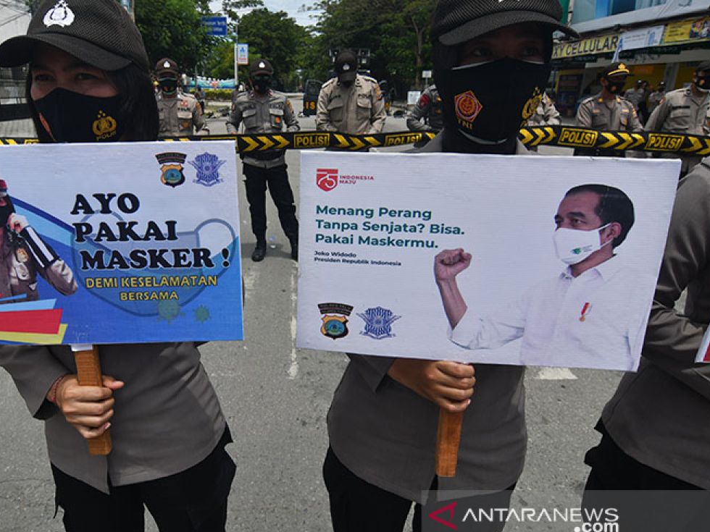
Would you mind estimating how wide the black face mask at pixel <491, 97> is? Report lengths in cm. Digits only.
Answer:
16.4
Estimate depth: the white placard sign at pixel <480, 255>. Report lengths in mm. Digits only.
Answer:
829
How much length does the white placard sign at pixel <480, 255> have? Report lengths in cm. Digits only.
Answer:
50.0
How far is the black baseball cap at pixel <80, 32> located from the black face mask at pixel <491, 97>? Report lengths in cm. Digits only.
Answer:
64.5
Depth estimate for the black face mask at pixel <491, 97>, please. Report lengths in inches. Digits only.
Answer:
36.6
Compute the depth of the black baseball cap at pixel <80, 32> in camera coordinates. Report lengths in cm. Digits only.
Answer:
92.4
